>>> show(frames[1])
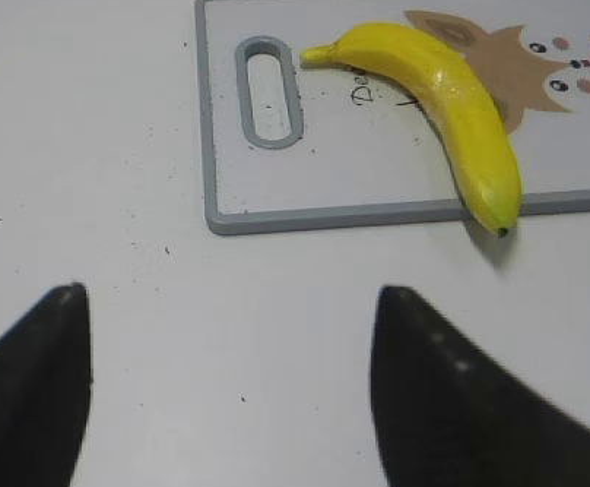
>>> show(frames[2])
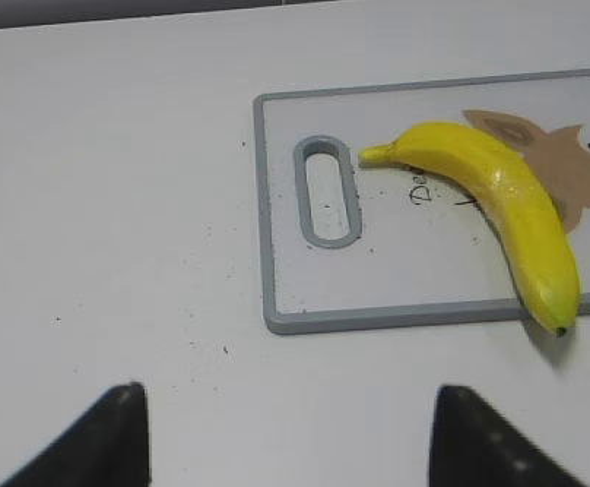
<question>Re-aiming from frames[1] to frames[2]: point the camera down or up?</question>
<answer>up</answer>
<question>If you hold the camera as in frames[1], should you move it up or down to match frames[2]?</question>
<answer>up</answer>
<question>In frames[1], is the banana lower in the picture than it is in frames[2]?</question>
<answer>no</answer>
